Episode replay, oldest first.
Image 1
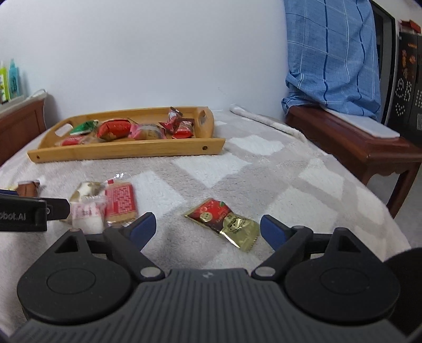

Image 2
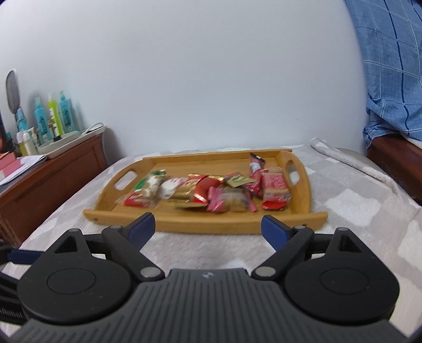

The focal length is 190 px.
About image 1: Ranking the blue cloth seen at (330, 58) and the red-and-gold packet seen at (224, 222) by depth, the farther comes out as the blue cloth.
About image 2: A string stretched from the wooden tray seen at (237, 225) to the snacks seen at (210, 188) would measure 3.2 in.
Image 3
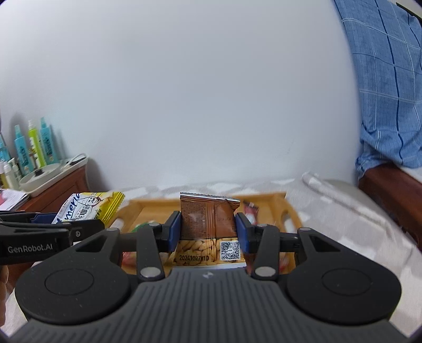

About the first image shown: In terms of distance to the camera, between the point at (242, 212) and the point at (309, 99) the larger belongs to the point at (309, 99).
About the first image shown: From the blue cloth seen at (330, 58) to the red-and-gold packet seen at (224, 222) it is 28.6 in.
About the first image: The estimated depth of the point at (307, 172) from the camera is 11.5 in.
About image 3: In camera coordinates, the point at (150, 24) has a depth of 18.4 in.
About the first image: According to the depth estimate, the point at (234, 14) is 21.1 in from the camera.
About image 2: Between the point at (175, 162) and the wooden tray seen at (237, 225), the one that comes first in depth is the wooden tray seen at (237, 225).
